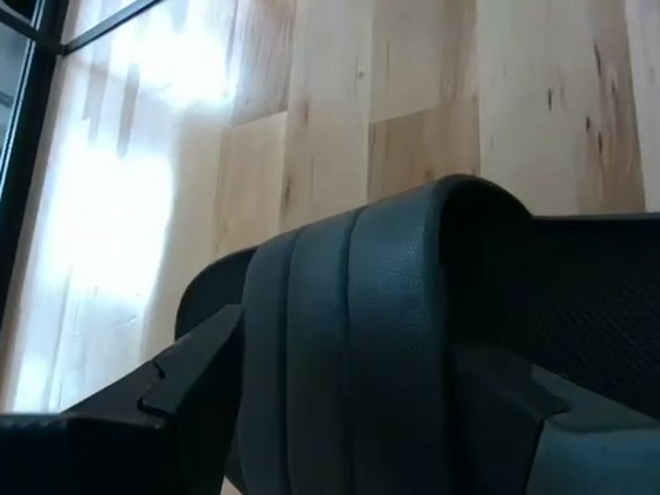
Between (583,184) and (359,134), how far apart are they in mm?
87

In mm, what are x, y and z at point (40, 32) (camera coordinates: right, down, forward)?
(-261, -194, 379)

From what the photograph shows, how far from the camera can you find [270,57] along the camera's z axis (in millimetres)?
235

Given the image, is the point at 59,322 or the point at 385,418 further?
the point at 59,322

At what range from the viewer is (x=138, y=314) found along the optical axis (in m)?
0.248

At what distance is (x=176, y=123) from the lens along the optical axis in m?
0.267

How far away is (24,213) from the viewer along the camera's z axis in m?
0.355

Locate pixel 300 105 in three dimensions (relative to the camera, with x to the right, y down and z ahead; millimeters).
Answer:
(-15, -69, 216)

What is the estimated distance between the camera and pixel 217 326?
0.090m

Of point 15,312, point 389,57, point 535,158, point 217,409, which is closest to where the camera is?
point 217,409

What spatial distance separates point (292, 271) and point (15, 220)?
34.9 cm

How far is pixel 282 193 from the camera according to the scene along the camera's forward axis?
21.0 centimetres

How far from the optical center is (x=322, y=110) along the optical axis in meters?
0.208

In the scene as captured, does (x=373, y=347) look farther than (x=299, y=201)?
No

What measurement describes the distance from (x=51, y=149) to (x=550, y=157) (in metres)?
0.371

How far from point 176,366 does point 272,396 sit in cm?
4.6

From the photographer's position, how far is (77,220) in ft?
1.004

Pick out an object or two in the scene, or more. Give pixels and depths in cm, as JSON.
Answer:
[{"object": "wide strap", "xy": [400, 316], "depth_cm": 9.2}]
